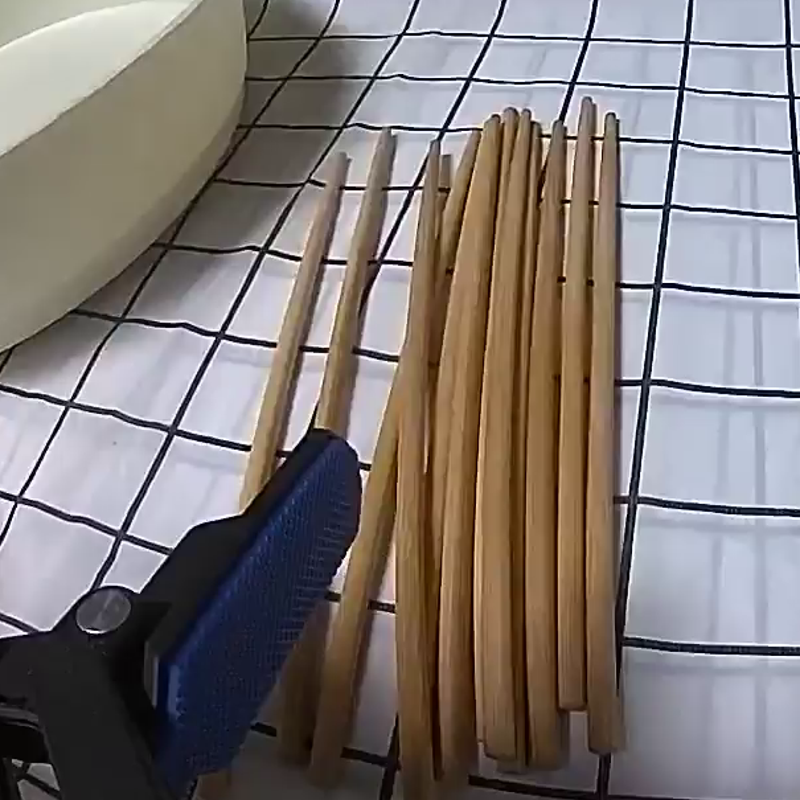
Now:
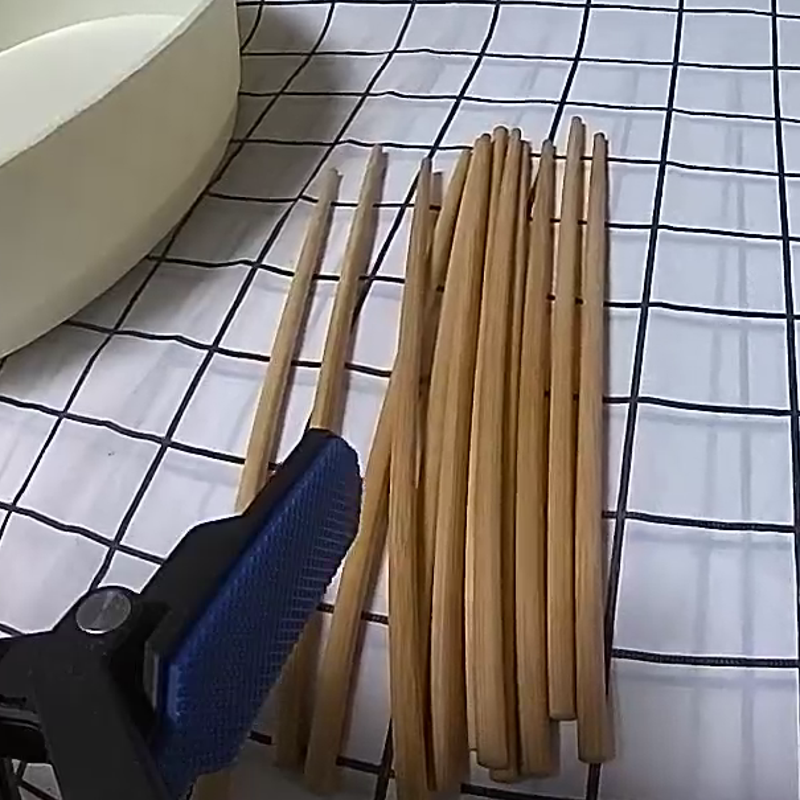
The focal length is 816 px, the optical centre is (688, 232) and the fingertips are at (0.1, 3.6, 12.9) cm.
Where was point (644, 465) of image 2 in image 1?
[655, 450]
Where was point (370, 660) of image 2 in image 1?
[377, 649]
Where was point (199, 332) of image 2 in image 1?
[206, 319]
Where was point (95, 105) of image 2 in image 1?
[100, 91]
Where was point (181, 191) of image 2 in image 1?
[188, 177]
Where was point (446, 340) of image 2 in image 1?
[455, 324]
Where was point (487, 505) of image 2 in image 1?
[496, 492]
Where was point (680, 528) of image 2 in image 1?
[692, 513]
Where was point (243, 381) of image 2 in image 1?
[251, 367]
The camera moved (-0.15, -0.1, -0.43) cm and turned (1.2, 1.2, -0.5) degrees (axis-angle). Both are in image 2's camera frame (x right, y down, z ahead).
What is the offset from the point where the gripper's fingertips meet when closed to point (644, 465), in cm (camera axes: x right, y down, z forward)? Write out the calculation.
Match in image 1: (655, 450)
Lens distortion: small
With the camera's turn undone = (655, 450) rotated by (-1.2, -1.2, 0.5) degrees = (636, 468)
Shift in x = 636 − 644 = -8 px, too small to triangulate
Estimated depth ≈ 21.9 cm
Right of the camera = (x − centre x) × depth / focal length = (644 − 688) × 21.9 / 816 = -1.2 cm
Down from the camera = (y − centre y) × depth / focal length = (465 − 232) × 21.9 / 816 = 6.3 cm
Offset = (right, down, depth) − fingertips = (-1.2, 6.3, 21.9) − (0.1, 3.6, 12.9) = (-1.3, 2.7, 9.0) cm
Would closing now pinch that exact spot? no
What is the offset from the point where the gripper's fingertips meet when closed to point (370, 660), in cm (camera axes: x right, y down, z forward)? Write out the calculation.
Match in image 1: (377, 649)
Lens distortion: too large to triangulate
Estimated depth ≈ 16.7 cm
Right of the camera ≈ -7.7 cm
Down from the camera ≈ 10.4 cm
Offset = (right, down, depth) − fingertips = (-7.7, 10.4, 16.7) − (0.1, 3.6, 12.9) = (-7.8, 6.8, 3.8) cm
Would closing now pinch that exact spot? no
